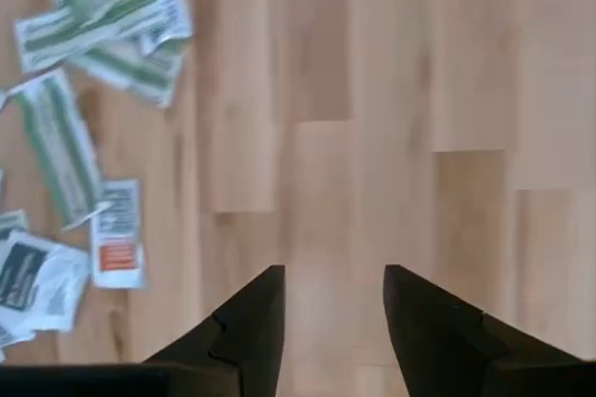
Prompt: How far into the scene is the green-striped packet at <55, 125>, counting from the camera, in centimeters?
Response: 22.1 cm.

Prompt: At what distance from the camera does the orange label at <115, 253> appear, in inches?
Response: 8.8 in.

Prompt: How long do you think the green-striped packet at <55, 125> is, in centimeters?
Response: 8.6 cm.

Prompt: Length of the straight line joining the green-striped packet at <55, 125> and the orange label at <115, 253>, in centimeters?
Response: 8.2 cm.

